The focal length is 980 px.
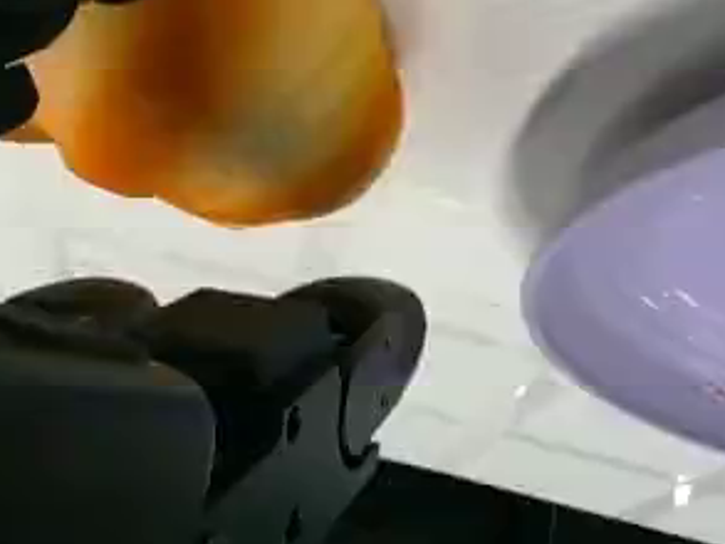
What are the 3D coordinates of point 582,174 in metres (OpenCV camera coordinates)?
(0.048, -0.022, 0.221)

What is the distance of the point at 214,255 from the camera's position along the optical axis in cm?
30.6

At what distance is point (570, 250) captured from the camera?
0.208 metres

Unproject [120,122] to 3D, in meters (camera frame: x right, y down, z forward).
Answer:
(-0.039, -0.024, 0.150)

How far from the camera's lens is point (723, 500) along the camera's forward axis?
43.1 centimetres

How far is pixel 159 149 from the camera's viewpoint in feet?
0.508

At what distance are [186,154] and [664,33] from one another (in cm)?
8.6

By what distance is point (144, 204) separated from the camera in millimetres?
282

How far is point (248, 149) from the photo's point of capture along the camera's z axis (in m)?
0.160

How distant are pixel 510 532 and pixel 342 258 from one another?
0.654 metres

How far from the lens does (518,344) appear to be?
32.0cm

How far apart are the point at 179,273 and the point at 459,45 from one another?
6.52 inches

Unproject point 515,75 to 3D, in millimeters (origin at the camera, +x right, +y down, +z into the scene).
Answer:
(30, -39, 193)

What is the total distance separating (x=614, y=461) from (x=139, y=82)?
0.317 meters

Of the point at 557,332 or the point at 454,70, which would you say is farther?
the point at 557,332

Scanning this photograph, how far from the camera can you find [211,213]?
0.573ft

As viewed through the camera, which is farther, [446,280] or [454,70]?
[446,280]

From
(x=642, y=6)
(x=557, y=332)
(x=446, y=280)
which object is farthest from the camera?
(x=446, y=280)

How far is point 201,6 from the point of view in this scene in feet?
0.473

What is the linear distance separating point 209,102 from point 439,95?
2.63 inches

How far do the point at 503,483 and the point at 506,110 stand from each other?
0.308 m

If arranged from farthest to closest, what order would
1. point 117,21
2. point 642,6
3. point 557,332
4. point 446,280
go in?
point 446,280 → point 557,332 → point 642,6 → point 117,21

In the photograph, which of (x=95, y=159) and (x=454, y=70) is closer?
(x=95, y=159)
